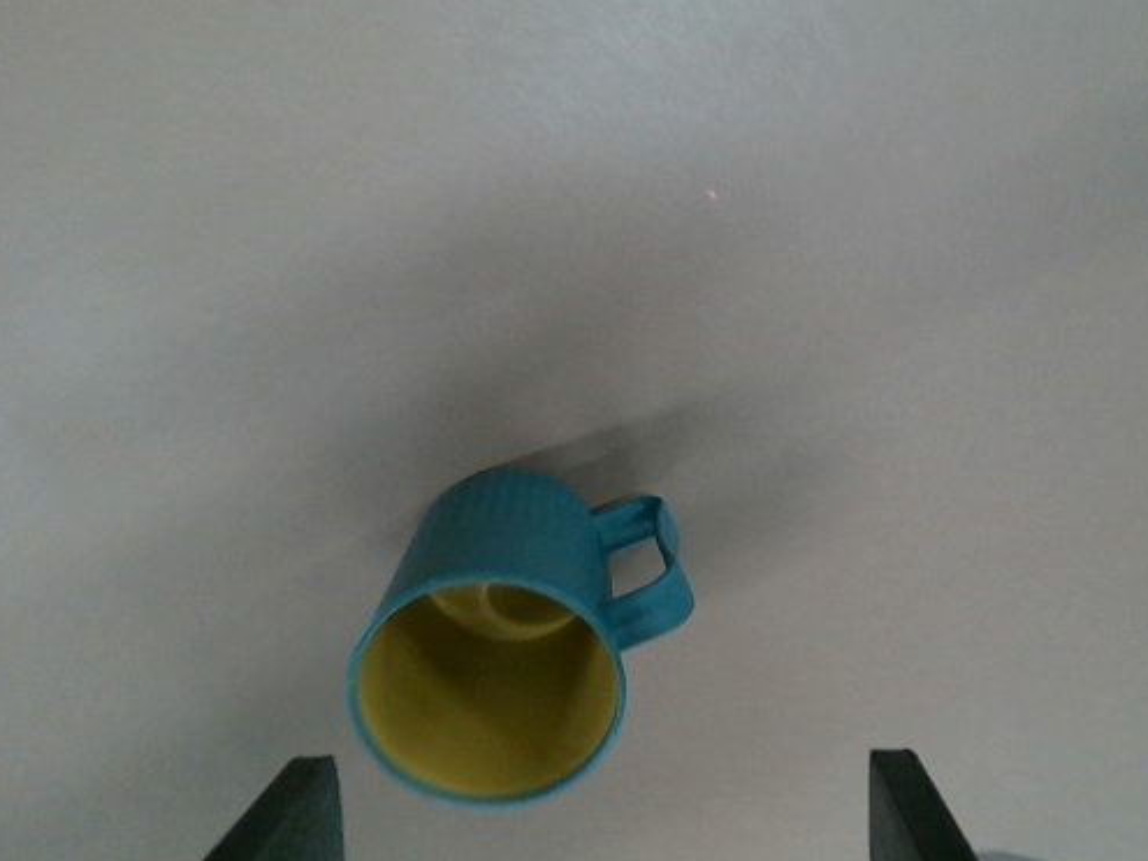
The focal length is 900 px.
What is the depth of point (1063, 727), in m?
0.399
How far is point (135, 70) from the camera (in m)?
0.285
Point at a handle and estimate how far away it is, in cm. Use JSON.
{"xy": [662, 606], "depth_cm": 28.9}
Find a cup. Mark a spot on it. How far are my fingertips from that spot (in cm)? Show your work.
Where the fingertips would meet: pixel (605, 769), depth: about 16.4 cm
Cup: pixel (485, 664), depth: about 34.2 cm
Ahead = object depth - fingertip depth = 34.2 - 16.4 = 17.8 cm
Right of the fingertips: about -5.7 cm
Down from the fingertips: about 2.5 cm
Distance = sqrt(ahead^2 + right^2 + down^2) = sqrt(17.8^2 + (-5.7)^2 + 2.5^2) = 18.9 cm
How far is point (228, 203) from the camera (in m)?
0.301
